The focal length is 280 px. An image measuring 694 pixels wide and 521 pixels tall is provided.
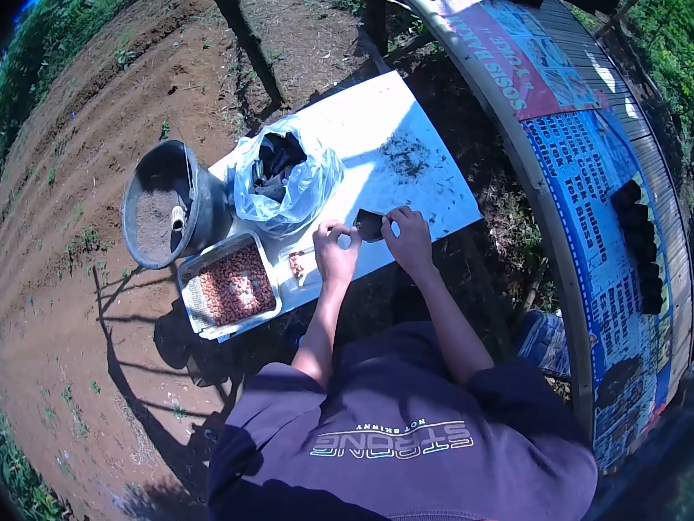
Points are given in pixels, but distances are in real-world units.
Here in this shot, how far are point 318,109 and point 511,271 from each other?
1.160 meters

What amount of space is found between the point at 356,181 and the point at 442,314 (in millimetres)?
398

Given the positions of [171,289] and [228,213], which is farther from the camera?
[171,289]

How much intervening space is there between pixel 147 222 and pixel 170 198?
0.094m

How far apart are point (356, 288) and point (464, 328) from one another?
848 millimetres

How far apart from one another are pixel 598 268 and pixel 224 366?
62.40 inches

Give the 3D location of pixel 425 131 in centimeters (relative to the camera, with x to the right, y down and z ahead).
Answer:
(19.8, -33.6, 64.3)

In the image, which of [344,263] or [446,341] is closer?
[446,341]

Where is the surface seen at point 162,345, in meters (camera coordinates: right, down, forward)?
(-1.032, 0.461, 1.237)

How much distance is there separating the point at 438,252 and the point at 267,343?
3.155 ft

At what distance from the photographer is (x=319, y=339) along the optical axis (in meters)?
0.444

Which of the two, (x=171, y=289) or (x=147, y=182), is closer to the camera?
(x=147, y=182)

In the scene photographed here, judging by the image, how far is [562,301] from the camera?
1.870 ft

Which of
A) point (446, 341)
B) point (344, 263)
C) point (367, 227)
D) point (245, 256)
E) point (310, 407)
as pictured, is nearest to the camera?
point (310, 407)

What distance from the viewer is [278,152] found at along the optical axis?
601 mm

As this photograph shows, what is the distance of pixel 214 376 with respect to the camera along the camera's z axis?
1249mm

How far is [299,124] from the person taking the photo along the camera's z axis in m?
0.690

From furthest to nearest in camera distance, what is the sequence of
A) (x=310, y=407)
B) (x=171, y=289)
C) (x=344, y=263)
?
(x=171, y=289) > (x=344, y=263) > (x=310, y=407)

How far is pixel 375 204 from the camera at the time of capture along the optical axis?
0.664 meters

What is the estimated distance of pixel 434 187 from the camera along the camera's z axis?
644 millimetres

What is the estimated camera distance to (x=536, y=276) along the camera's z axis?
116.7 centimetres

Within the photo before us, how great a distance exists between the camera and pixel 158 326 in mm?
1253

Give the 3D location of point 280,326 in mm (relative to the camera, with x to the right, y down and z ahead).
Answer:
(-348, 338, 1385)
